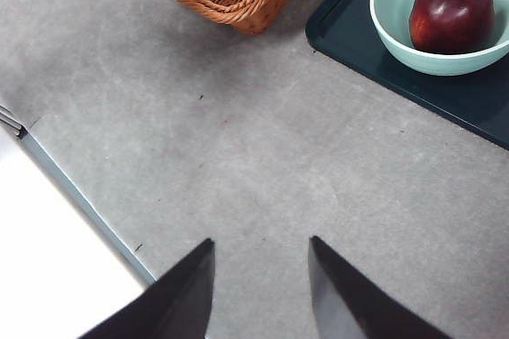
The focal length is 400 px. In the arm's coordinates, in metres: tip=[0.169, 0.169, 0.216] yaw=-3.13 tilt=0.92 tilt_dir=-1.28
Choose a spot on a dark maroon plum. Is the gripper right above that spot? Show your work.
Dark maroon plum: pixel (450, 12)
Where the gripper would land: (352, 320)
Error right in the image: about 0.101 m
Error up in the image: about 0.200 m
Image right, in the arm's axes = (cos(yaw), sin(yaw)) = (cos(-3.13), sin(-3.13)) = (-1.000, -0.012)
Image up, in the arm's axes = (-sin(yaw), cos(yaw)) = (0.012, -1.000)
Move = error right * image right + error up * image up = 0.101 * (-1.000, -0.012) + 0.200 * (0.012, -1.000) = (-0.099, -0.201) m
Target = tip + move = (0.169, 0.169) + (-0.099, -0.201) = (0.070, -0.032) m
Length of the move = sqrt((-0.099)^2 + (-0.201)^2) = 0.224 m
Lined up (within 0.02 m)? 0.224 >= 0.02, so no
